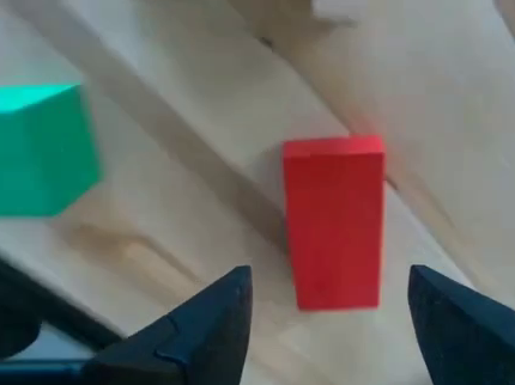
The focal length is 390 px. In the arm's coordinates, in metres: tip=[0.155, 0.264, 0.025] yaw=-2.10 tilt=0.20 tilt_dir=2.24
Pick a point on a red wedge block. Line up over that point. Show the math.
Red wedge block: pixel (334, 165)
Going straight down, the gripper lands at: (336, 238)
Offset right in the image ≈ -0.002 m
Offset up in the image ≈ 0.025 m
Image right, in the arm's axes = (cos(yaw), sin(yaw)) = (cos(-2.10), sin(-2.10)) = (-0.505, -0.863)
Image up, in the arm's axes = (-sin(yaw), cos(yaw)) = (0.863, -0.505)
Move = offset right * image right + offset up * image up = -0.002 * (-0.505, -0.863) + 0.025 * (0.863, -0.505) = (0.023, -0.011) m
Goal = tip + move = (0.155, 0.264) + (0.023, -0.011) = (0.178, 0.253) m
Distance to move = sqrt(0.023^2 + (-0.011)^2) = 0.025 m
Lined up already (within 0.02 m)? 0.025 >= 0.02, so no
